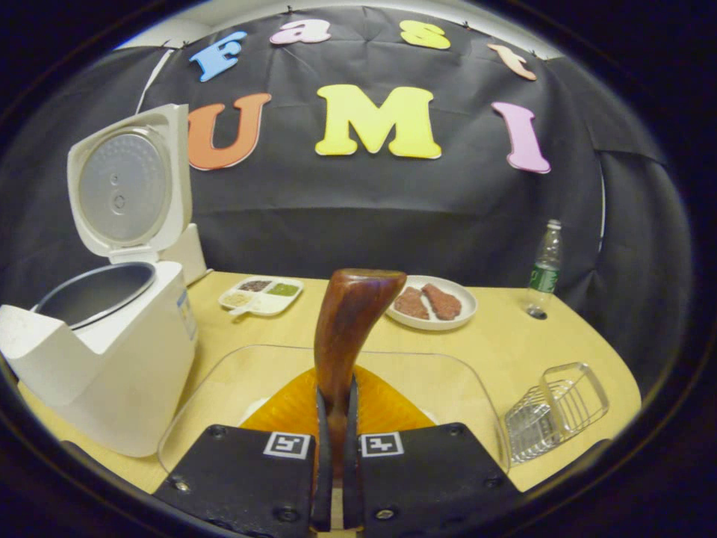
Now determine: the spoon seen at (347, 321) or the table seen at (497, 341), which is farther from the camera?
table
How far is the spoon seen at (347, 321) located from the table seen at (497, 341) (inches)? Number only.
14.5
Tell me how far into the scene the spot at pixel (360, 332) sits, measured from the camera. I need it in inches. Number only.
3.5
